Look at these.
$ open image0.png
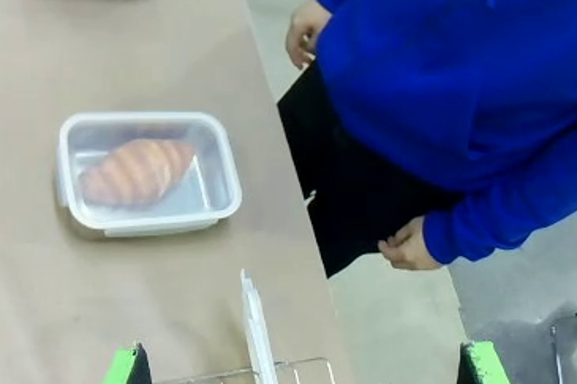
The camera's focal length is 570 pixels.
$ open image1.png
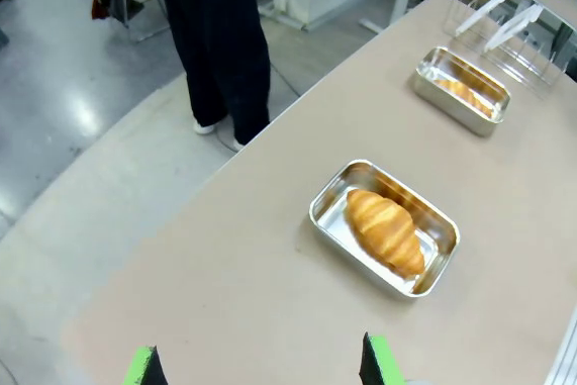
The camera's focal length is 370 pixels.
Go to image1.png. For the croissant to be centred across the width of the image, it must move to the left.
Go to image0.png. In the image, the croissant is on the left.
